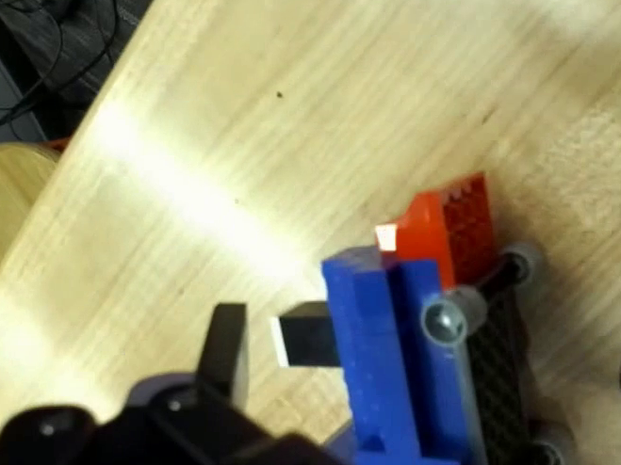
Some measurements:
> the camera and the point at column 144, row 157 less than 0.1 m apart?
no
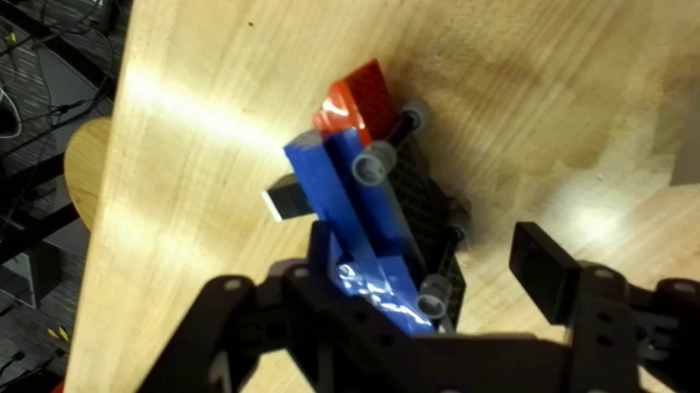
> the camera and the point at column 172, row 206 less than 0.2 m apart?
no
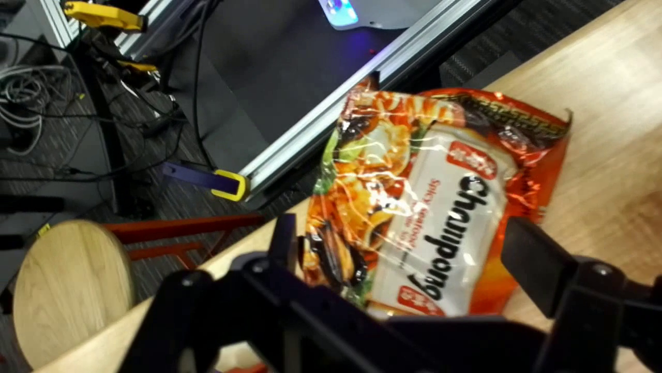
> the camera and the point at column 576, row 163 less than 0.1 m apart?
no
